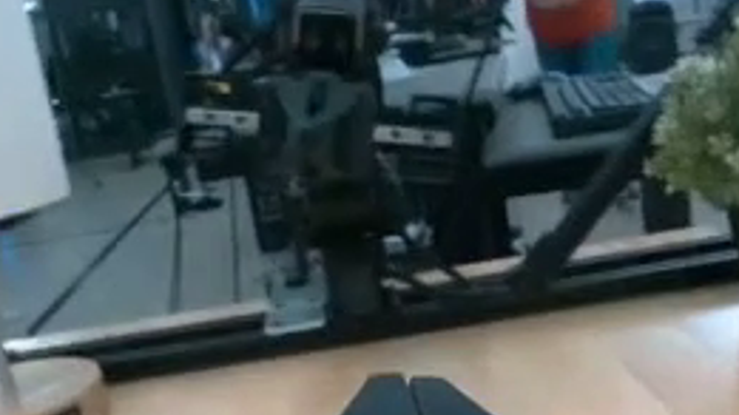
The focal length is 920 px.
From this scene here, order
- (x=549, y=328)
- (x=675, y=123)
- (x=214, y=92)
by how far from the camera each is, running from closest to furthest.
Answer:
(x=214, y=92), (x=675, y=123), (x=549, y=328)

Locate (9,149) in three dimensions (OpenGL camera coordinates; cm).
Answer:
(-24.5, 3.9, -61.9)

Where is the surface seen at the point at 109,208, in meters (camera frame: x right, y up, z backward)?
(-1.380, -0.011, -4.827)

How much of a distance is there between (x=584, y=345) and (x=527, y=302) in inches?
3.60

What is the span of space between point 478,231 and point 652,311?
0.457 m

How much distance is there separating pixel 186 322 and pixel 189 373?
0.309 ft

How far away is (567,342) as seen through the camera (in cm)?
69.1

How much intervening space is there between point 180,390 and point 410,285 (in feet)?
0.701

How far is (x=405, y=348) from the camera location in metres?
0.730

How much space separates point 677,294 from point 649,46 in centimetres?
229.6

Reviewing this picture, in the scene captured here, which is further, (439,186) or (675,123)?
(675,123)

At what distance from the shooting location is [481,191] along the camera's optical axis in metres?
1.184

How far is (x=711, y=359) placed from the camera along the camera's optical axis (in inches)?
24.43

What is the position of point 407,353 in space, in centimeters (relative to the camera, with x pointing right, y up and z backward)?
(2.9, -11.6, -72.2)

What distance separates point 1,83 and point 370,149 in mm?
256

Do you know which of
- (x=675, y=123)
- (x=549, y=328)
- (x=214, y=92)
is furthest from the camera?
(x=549, y=328)

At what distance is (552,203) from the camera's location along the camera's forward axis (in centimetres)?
117.2

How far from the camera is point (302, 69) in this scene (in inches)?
24.16

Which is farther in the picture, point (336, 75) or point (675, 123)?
point (675, 123)

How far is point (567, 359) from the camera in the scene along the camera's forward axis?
2.164 feet

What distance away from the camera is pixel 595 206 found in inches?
29.92

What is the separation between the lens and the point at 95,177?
15.708ft
